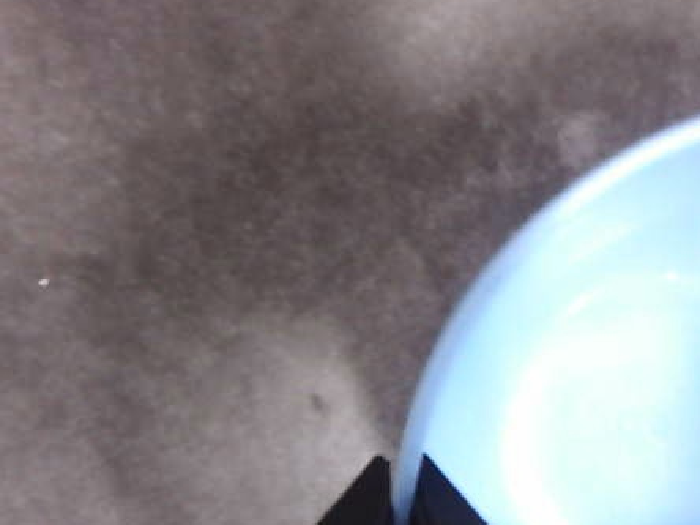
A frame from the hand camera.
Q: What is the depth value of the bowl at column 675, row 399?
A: 15.1 cm
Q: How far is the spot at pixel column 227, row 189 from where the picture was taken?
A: 16.1 cm
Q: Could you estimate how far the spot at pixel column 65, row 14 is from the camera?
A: 15.8 cm
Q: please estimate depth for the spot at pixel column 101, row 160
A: 15.9 cm
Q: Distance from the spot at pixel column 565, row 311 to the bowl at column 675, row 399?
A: 3.4 cm
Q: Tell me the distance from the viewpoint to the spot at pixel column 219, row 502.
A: 16.2 cm
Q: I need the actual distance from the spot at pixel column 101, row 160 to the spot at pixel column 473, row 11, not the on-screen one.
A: 8.7 cm
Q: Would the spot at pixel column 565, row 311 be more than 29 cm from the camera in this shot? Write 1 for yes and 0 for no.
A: 0
